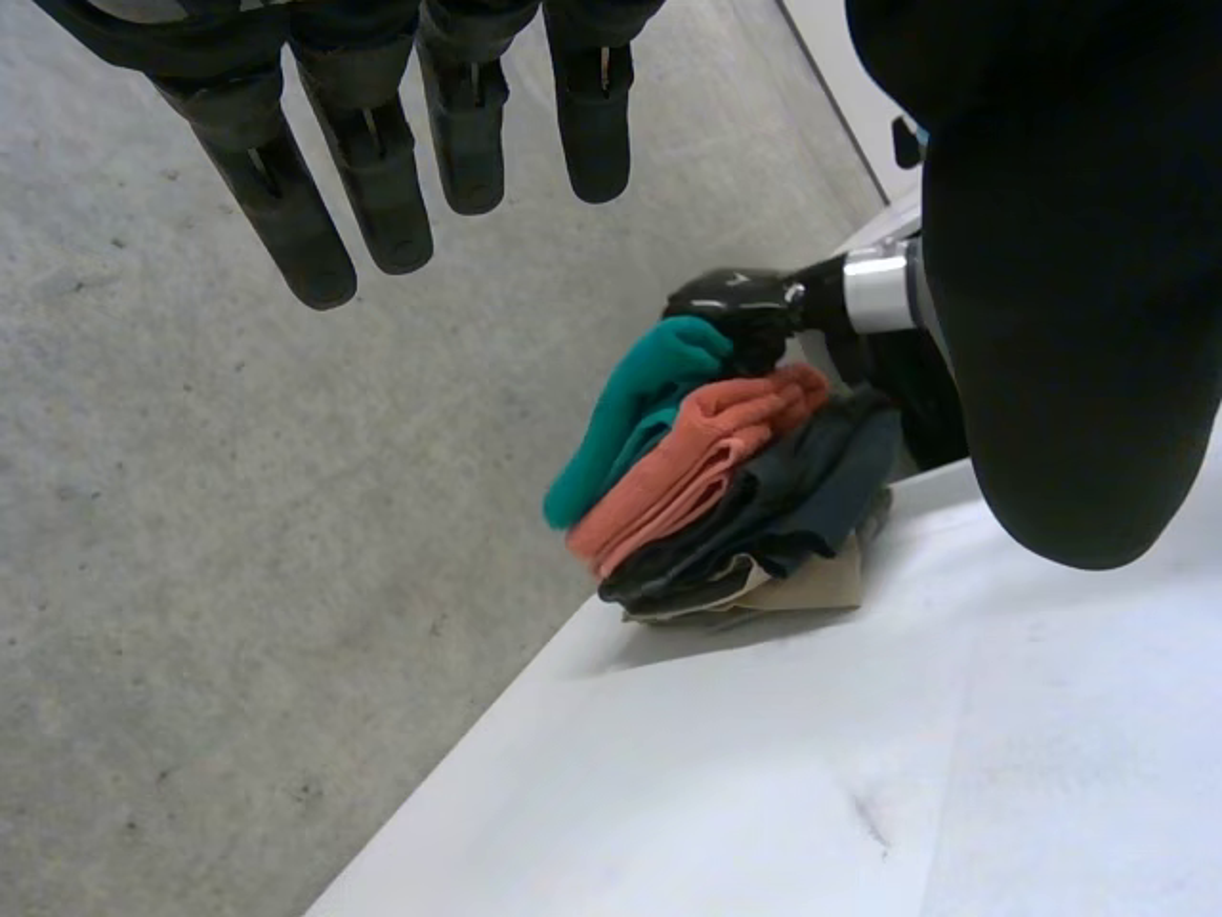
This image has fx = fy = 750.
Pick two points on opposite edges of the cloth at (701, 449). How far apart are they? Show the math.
Actual size ≈ 23.5 cm
Opposite edges: (583, 558), (793, 366)
Size in pixels = √((793 - 583)² + (558 - 366)²) = 285 px
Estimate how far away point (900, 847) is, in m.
0.341
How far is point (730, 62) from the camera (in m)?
1.933
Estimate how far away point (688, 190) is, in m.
1.551
